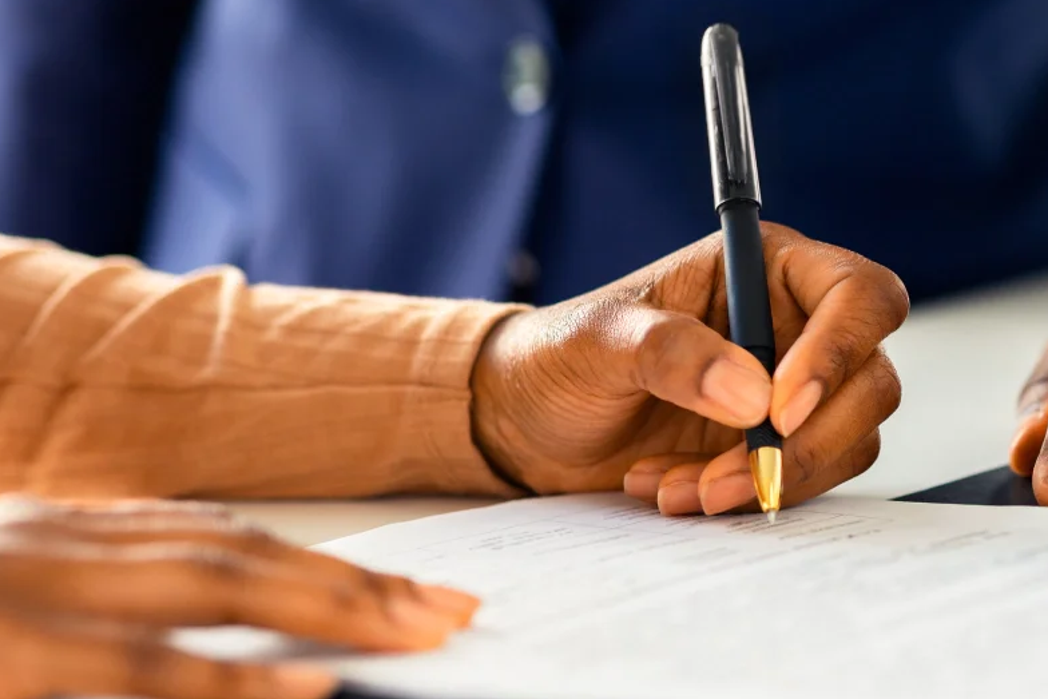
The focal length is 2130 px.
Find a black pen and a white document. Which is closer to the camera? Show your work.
Black pen: pixel (739, 237), depth ≈ 62.0 cm
White document: pixel (852, 622), depth ≈ 47.9 cm
Depths: 47.9 < 62.0
Answer: white document
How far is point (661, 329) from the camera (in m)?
0.594
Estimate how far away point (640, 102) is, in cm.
89.6
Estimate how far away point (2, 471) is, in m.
0.668
